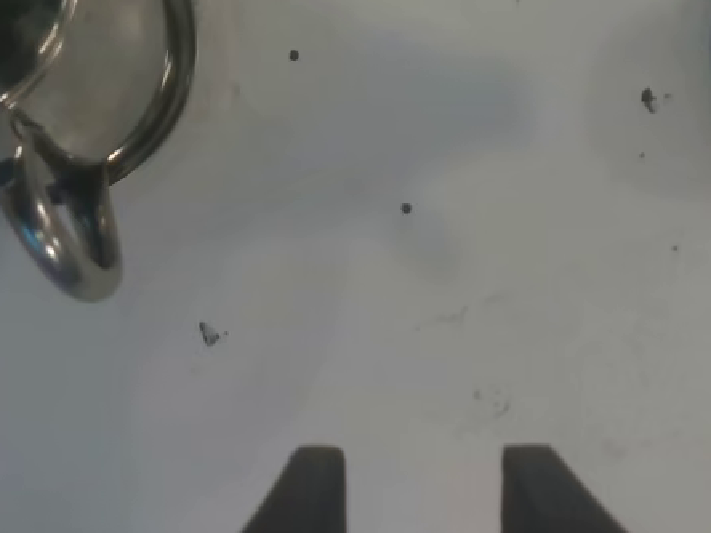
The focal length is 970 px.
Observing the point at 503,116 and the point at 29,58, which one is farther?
the point at 503,116

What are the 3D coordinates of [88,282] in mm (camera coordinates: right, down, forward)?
(-61, 4, 229)

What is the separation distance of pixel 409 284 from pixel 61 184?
0.346 feet

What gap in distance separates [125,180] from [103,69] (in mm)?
62

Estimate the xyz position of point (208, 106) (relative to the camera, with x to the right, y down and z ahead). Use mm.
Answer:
(-43, -47, 286)

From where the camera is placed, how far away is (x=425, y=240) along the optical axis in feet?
0.945

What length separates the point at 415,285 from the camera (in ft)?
0.947

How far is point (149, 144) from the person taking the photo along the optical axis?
28.0cm

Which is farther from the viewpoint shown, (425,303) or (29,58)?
(425,303)

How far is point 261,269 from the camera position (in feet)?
0.948

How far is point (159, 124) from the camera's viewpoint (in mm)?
278

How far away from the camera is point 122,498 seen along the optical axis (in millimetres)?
293

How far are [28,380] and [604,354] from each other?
0.170 metres

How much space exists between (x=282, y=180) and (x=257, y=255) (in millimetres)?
24

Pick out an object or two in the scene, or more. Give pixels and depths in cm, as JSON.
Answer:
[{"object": "flat round steel disc", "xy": [183, 44], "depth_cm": 27.8}]

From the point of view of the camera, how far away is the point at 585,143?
28.6 centimetres

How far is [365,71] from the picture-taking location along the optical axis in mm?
285
